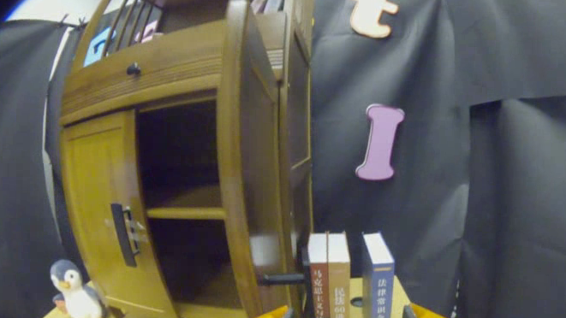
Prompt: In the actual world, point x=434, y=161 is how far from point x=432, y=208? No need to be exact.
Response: 21cm.

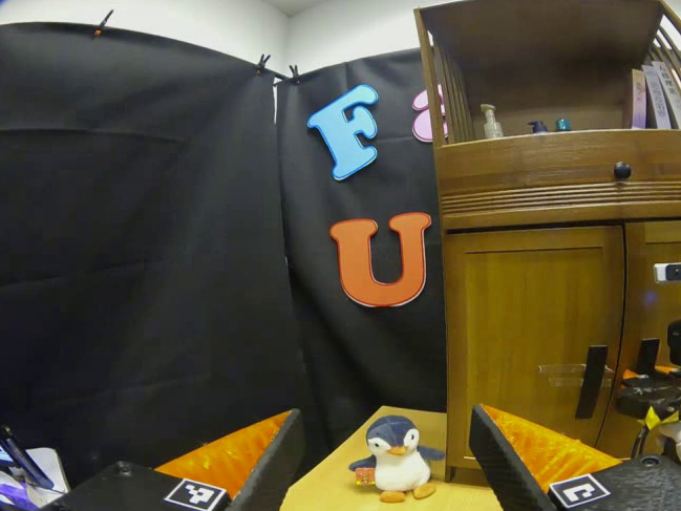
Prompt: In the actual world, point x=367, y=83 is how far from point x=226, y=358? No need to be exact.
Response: 106cm.

